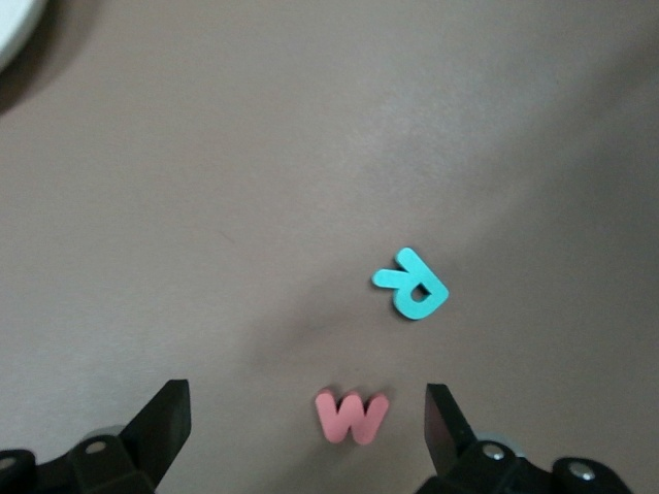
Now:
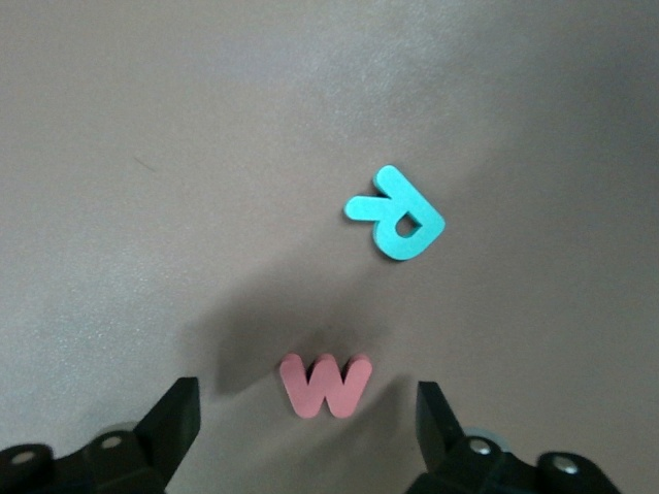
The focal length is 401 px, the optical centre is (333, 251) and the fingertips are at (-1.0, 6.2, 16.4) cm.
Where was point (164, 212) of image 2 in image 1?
[238, 274]
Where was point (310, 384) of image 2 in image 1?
[339, 415]
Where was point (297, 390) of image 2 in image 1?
[328, 419]
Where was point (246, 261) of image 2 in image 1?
[295, 314]
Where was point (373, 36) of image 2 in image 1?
[399, 155]
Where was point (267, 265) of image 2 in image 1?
[311, 318]
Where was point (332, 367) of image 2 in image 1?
[357, 402]
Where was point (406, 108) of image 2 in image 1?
[421, 206]
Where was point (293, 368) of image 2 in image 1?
[326, 401]
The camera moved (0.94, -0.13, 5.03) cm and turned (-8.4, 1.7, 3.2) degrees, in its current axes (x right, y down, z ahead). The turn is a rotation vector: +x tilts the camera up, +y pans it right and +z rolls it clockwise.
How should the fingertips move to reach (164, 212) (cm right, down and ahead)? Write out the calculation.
In image 1: (238, 274)
Lens distortion: small
Corrected for the turn = (238, 274) rotated by (8.4, -1.7, -3.2) degrees = (225, 221)
Shift in x = 225 - 164 = 61 px
Pixels from centre = 225 - 333 = -108 px
Depth = (focal length * move right - pixels from centre * move ahead) / shift = (401 * 0.94 - (-108) * 5.03) / 61 = (376.94 - (-543.24)) / 61 = 920.18 / 61 = 15.1 cm
Right of the camera = (x - centre x) * depth / focal length = (164 - 333) * 15.1 / 401 = -6.4 cm
Down from the camera = (y - centre y) * depth / focal length = (212 - 251) * 15.1 / 401 = -1.5 cm
From the fingertips = (right, down, depth) - fingertips = (-6.4, -1.5, 15.1) - (-1.0, 6.2, 16.4) = (-5.4, -7.7, -1.3) cm
Is that point where the fingertips would close? no
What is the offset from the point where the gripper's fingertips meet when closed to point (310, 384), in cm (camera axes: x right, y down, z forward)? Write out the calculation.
In image 1: (339, 415)
Lens distortion: small
Corrected for the turn = (339, 415) rotated by (8.4, -1.7, -3.2) degrees = (334, 350)
Shift in y = 350 - 384 = -34 px
Pixels from centre = 350 - 251 = 99 px
Depth = (focal length * move down - pixels from centre * move ahead) / shift = (401 * (-0.13) - 99 * 5.03) / (-34) = (-52.13 - 497.97) / (-34) = -550.1 / (-34) = 16.2 cm
Right of the camera = (x - centre x) * depth / focal length = (310 - 333) * 16.2 / 401 = -0.9 cm
Down from the camera = (y - centre y) * depth / focal length = (384 - 251) * 16.2 / 401 = 5.4 cm
From the fingertips = (right, down, depth) - fingertips = (-0.9, 5.4, 16.2) - (-1.0, 6.2, 16.4) = (0.1, -0.8, -0.2) cm
Is that point where the fingertips would close? yes
